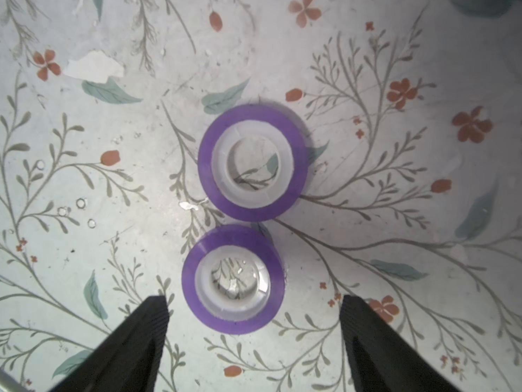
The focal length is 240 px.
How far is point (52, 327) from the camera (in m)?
0.145
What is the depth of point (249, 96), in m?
0.118
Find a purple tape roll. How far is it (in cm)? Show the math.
Location: (231, 234)
Edge pixels: (233, 224), (233, 333)
Size in the image = 333 - 224 = 109 px
True size ≈ 5.6 cm
Depth = focal length · true size / size in the image = 240 · 5.6 / 109 = 12.3 cm
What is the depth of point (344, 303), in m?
0.126
